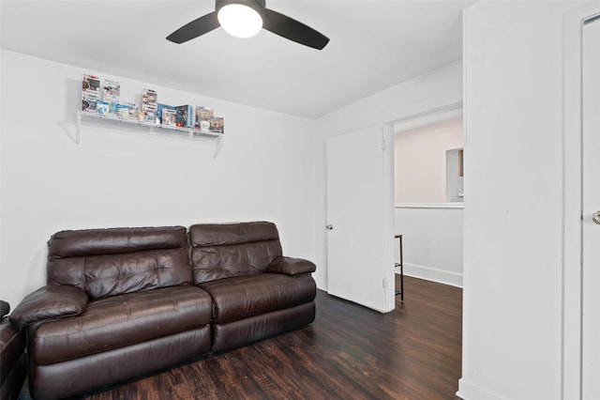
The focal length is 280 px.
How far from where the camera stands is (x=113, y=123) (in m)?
2.62

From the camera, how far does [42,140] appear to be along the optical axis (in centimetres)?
235

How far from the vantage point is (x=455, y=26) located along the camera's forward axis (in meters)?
1.93

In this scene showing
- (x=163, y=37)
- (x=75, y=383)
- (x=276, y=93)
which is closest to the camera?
(x=75, y=383)

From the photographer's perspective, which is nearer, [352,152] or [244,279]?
[244,279]

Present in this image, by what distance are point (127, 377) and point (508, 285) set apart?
237cm

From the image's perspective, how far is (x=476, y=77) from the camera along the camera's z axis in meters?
1.69

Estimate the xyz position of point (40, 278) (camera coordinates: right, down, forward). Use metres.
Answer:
(-2.14, 0.65, 2.33)

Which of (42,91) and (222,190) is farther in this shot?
(222,190)

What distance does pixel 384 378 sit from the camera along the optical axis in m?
1.88

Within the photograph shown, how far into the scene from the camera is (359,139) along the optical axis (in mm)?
3252

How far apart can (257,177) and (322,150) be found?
1036mm

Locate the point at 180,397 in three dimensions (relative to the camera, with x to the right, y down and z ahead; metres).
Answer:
(-0.72, 1.20, 1.71)

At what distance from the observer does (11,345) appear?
157 cm

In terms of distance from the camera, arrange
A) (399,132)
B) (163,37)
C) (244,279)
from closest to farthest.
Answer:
1. (163,37)
2. (244,279)
3. (399,132)

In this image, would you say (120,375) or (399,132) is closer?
(120,375)

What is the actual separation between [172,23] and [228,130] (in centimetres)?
150

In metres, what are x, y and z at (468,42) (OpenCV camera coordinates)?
(1.03, -0.96, 1.73)

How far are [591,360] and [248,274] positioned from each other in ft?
7.92

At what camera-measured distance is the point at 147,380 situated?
1.88 meters

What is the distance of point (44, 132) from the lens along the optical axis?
2355 millimetres

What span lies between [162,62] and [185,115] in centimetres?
55

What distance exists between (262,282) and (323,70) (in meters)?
1.98
